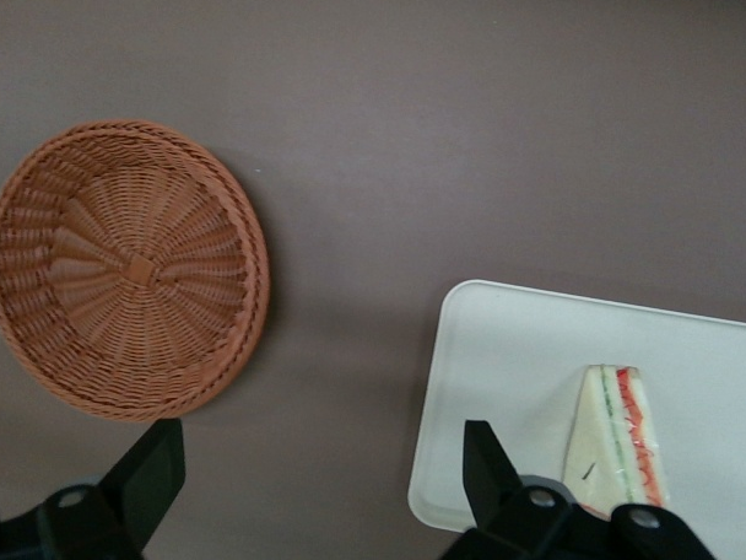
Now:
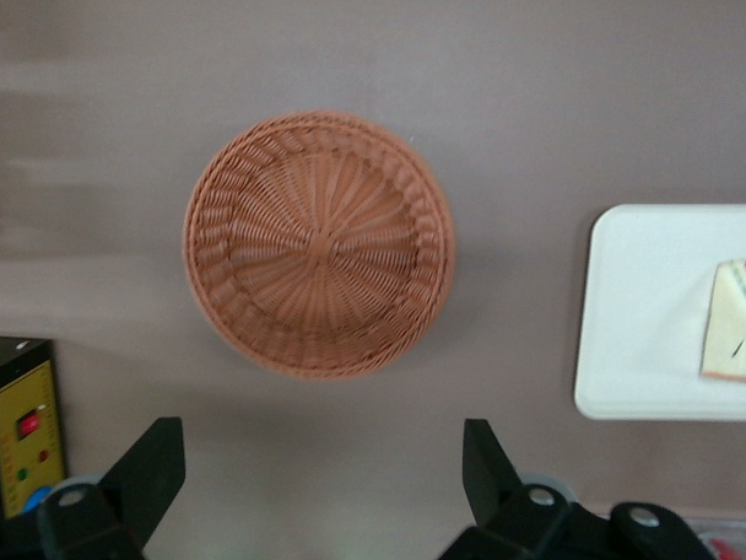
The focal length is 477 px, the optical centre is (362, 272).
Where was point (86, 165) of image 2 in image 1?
out of view
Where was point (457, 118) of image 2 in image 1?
[308, 156]
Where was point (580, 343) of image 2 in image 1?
[422, 432]
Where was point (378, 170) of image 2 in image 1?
[214, 197]
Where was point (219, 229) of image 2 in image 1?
[37, 232]
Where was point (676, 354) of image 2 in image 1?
[533, 465]
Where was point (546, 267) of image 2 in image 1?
[390, 336]
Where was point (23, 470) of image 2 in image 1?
out of view
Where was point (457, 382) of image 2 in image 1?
[278, 452]
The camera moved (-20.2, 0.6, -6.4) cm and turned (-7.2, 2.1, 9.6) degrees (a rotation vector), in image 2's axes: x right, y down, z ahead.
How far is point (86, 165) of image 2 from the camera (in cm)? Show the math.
In image 1: out of view, so can't triangulate
Depth by eye: about 55.5 cm
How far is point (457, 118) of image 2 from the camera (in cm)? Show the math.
In image 1: (308, 156)
Lens distortion: small
Corrected for the turn = (308, 156) rotated by (7.2, -2.1, -9.6) degrees = (263, 102)
Shift in x = 263 - 457 = -194 px
Pixels from centre = 263 - 362 = -99 px
Depth = (focal length * move right - pixels from centre * move ahead) / shift = (477 * (-20.2) - (-99) * (-6.4)) / (-194) = (-9635.4 - 633.6) / (-194) = -10269 / (-194) = 52.9 cm
